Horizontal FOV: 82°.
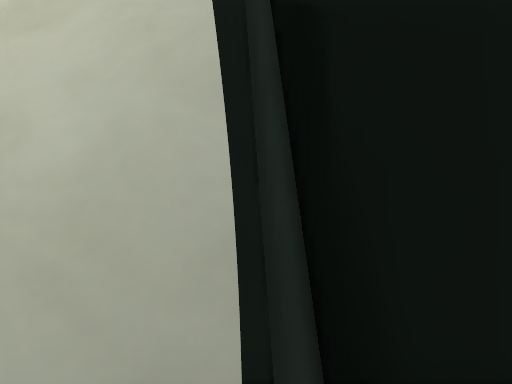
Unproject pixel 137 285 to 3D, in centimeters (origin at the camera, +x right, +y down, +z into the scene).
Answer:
(-22.4, 17.7, 55.8)

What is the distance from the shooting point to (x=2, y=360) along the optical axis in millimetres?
510

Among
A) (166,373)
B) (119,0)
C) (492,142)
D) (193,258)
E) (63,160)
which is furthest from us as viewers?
(119,0)

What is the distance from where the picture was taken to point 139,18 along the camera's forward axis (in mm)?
942

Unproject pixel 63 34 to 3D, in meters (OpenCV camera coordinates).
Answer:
(-0.602, -0.493, 0.923)

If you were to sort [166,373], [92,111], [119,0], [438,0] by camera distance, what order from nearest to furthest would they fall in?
[438,0]
[166,373]
[92,111]
[119,0]

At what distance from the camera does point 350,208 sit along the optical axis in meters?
0.260

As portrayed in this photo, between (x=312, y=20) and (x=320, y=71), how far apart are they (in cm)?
7.3

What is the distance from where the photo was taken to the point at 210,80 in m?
0.798

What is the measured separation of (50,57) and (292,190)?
0.830m

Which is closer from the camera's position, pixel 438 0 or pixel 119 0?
pixel 438 0

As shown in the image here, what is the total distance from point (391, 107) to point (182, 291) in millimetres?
495

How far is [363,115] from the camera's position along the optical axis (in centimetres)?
21.2

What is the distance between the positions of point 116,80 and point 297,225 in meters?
0.641

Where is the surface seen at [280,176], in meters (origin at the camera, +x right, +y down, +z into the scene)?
(0.054, -0.034, 0.651)

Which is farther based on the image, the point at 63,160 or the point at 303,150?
the point at 63,160

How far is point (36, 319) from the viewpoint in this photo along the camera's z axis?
0.538 m

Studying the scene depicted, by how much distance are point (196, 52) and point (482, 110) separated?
87.7cm

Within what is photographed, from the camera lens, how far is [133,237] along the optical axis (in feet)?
1.976

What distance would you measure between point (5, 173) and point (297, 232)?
2.259 feet

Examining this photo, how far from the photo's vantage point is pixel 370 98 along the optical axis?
197 millimetres

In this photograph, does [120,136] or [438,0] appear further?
[120,136]

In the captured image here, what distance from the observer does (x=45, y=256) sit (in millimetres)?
593
